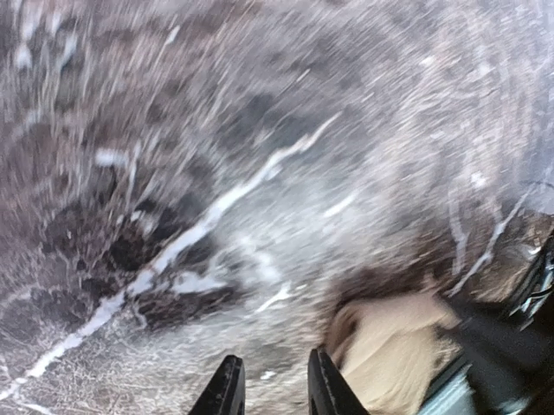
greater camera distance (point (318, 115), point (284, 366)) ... point (284, 366)
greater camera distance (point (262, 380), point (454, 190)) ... point (454, 190)
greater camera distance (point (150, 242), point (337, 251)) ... point (337, 251)
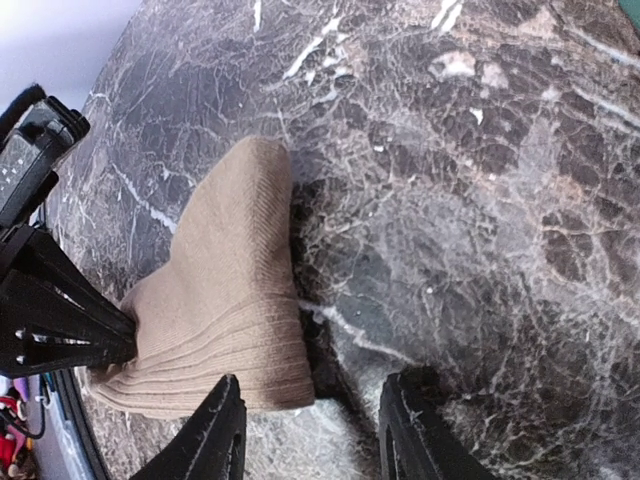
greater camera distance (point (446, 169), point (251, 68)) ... point (251, 68)
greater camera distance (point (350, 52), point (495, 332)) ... point (350, 52)
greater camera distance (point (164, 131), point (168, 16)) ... point (168, 16)
